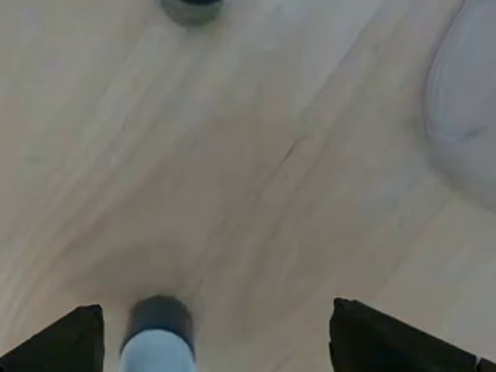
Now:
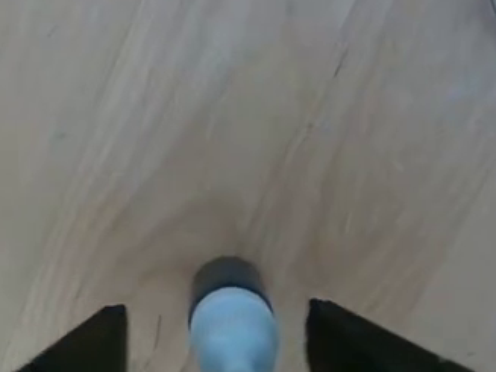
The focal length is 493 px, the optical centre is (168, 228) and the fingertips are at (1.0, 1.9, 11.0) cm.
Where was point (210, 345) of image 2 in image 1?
out of view
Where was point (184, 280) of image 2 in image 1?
[124, 308]
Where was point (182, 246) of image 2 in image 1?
[129, 277]
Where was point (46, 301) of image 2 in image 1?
out of view
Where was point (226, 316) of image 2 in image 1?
[152, 356]
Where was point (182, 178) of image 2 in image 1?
[140, 217]
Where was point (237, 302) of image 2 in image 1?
[164, 344]
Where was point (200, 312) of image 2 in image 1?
[131, 346]
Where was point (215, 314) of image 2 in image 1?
[143, 351]
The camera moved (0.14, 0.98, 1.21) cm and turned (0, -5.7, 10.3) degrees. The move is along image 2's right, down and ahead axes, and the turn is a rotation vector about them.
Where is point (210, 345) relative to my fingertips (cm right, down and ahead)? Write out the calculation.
Match in image 1: out of view, so can't triangulate
Estimated depth ≈ 9.1 cm
Right of the camera = (x − centre x) × depth ÷ focal length = (210 − 168) × 9.1 ÷ 493 = 0.8 cm
Down from the camera = (y − centre y) × depth ÷ focal length = (345 − 228) × 9.1 ÷ 493 = 2.2 cm
From the fingertips = (right, down, depth) − fingertips = (0.8, 2.2, 9.1) − (1.0, 1.9, 11.0) = (-0.2, 0.3, -1.9) cm
Between the fingers? yes
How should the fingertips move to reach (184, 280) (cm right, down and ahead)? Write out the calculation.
Match in image 1: (124, 308)
Lens distortion: small
Corrected for the turn = (124, 308) rotated by (0, 5.7, -10.3) degrees = (188, 310)
Disparity in y = 310 − 280 = 30 px
Pixels from centre = 310 − 228 = 82 px
Depth = (focal length × move down − pixels from centre × move ahead) ÷ disparity = (493 × 0.98 − 82 × 1.21) ÷ 30 = (483.14 − 99.22) ÷ 30 = 383.92 ÷ 30 = 12.8 cm
Right of the camera = (x − centre x) × depth ÷ focal length = (184 − 168) × 12.8 ÷ 493 = 0.4 cm
Down from the camera = (y − centre y) × depth ÷ focal length = (280 − 228) × 12.8 ÷ 493 = 1.4 cm
From the fingertips = (right, down, depth) − fingertips = (0.4, 1.4, 12.8) − (1.0, 1.9, 11.0) = (-0.6, -0.5, 1.8) cm
Between the fingers? no
